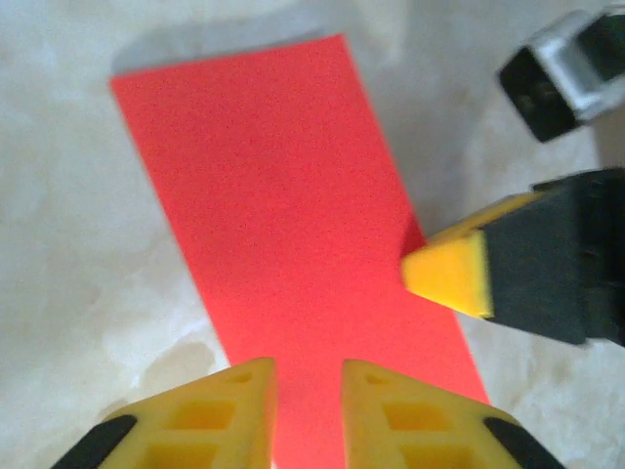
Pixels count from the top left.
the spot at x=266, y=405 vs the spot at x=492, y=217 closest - The spot at x=266, y=405
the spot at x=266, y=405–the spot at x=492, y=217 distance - 118mm
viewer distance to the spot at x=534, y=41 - 153mm
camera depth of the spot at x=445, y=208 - 215mm
